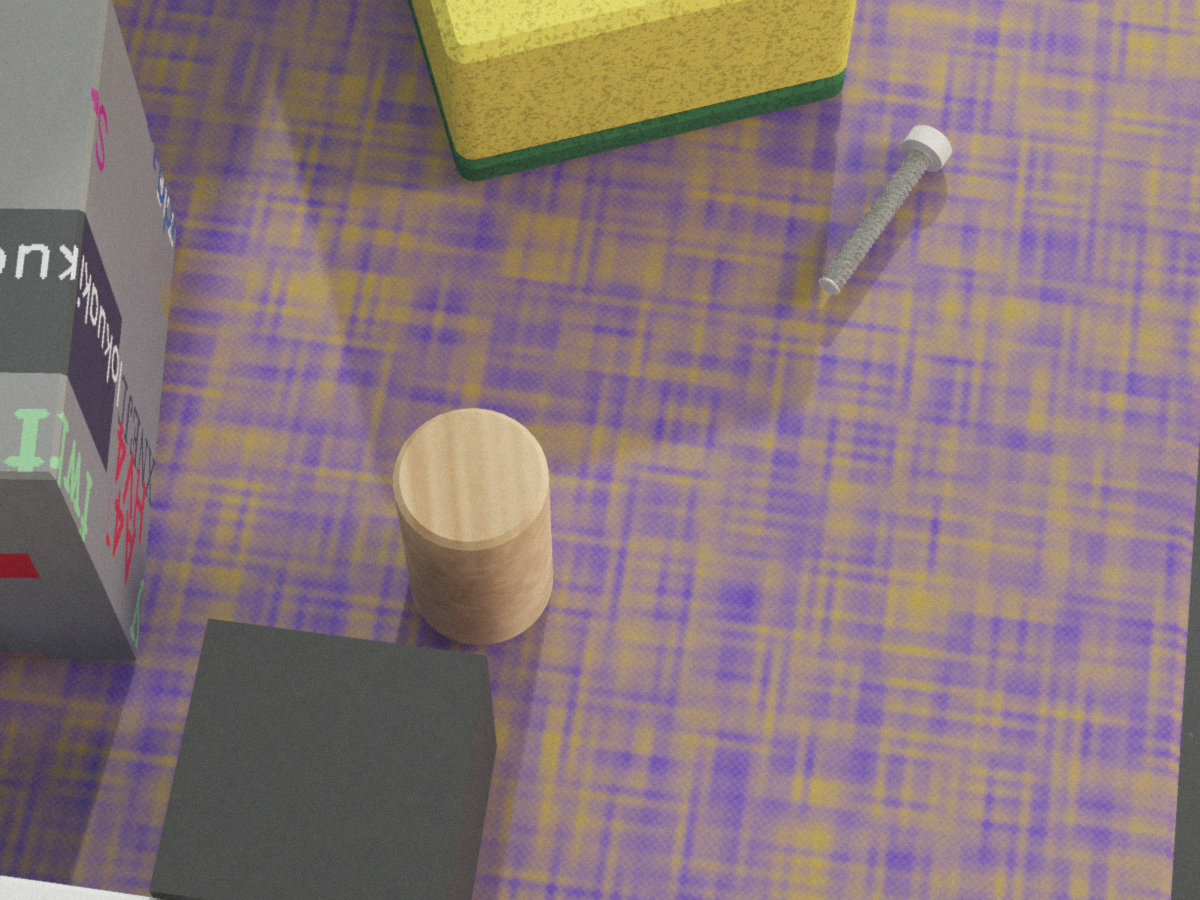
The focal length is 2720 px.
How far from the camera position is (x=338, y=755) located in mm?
368

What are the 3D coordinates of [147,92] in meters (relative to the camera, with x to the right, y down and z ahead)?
(-0.076, -0.060, 0.457)

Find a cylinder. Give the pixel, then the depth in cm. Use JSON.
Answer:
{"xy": [475, 525], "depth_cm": 38.1}

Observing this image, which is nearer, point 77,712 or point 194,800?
point 194,800

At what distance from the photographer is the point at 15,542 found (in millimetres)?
373

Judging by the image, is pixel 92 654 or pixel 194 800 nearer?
pixel 194 800

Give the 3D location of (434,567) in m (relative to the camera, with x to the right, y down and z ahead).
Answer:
(-0.024, 0.017, 0.390)

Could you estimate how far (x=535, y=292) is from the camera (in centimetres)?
44.1

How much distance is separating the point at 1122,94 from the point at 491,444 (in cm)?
13.8

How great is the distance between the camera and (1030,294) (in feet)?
1.447

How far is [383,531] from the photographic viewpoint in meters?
0.424

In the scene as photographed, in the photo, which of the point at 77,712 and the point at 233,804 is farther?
the point at 77,712

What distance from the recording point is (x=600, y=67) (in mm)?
428

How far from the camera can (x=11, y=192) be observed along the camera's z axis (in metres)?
0.370

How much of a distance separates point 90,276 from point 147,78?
0.306 ft

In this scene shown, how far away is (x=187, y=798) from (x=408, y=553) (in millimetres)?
52

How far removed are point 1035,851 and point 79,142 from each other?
0.564 ft

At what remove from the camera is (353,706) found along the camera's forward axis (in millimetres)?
371
